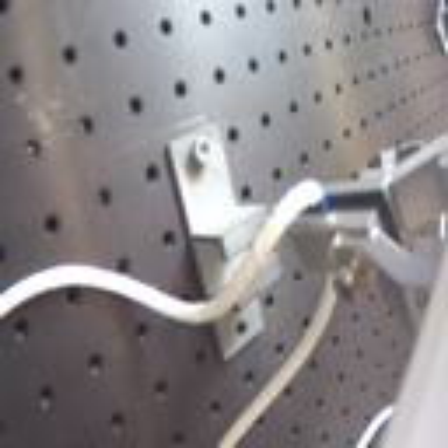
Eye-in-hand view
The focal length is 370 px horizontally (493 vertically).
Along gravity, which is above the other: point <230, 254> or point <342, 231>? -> point <342, 231>
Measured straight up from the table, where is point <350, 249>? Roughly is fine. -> approx. 9 cm
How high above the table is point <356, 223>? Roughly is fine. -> approx. 9 cm
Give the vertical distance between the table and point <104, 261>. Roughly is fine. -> approx. 0 cm
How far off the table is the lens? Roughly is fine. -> approx. 15 cm
